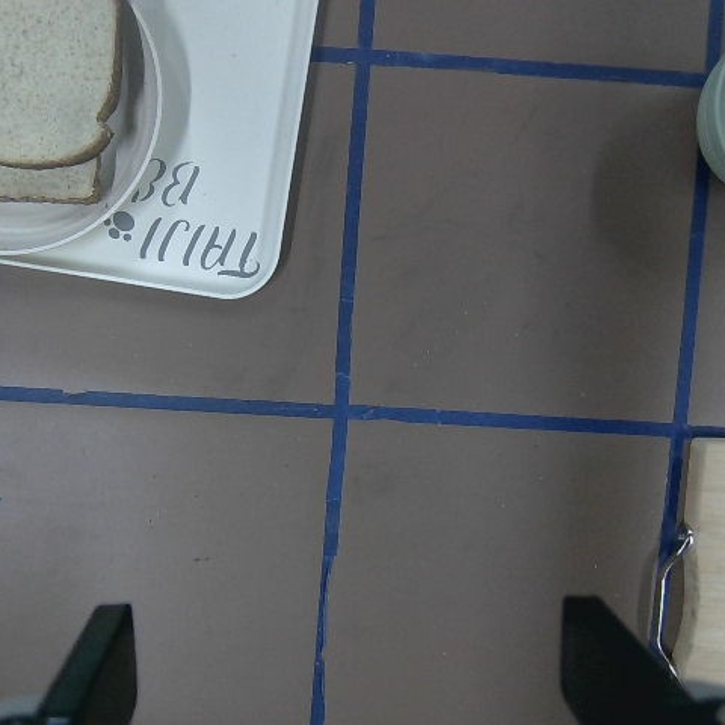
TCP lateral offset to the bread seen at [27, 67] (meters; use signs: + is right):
-0.171
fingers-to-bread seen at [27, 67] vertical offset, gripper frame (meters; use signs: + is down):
-0.205
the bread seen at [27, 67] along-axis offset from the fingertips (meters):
0.284
